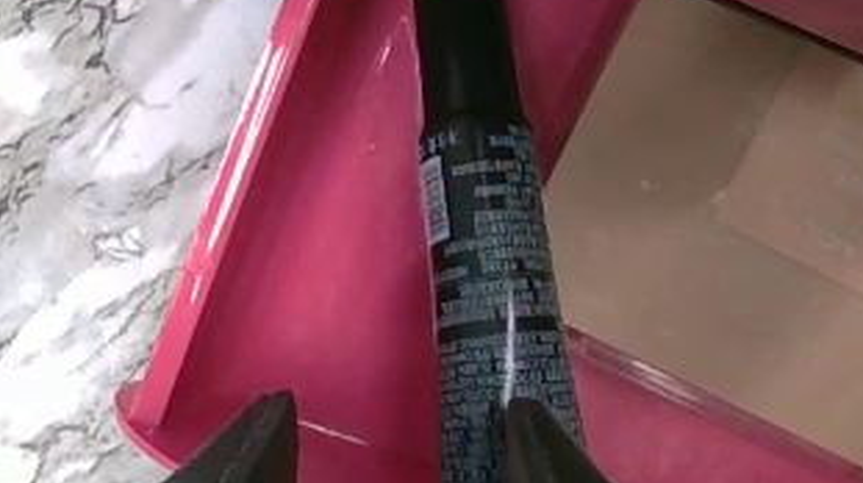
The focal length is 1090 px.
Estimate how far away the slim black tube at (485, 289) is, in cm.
16.1
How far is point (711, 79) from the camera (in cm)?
18.2
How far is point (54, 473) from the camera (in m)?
0.259
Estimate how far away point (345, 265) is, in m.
0.190
